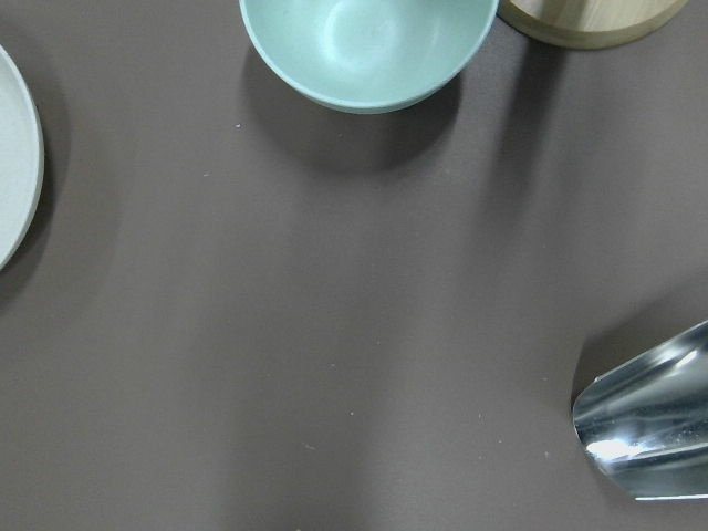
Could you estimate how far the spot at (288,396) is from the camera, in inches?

~12.2 inches

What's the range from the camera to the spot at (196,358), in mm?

~314 millimetres

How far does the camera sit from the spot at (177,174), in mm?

~321 millimetres

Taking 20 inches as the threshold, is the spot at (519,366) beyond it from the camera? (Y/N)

N

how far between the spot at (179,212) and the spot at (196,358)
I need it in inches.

~3.6 inches

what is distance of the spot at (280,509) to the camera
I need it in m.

~0.306 metres

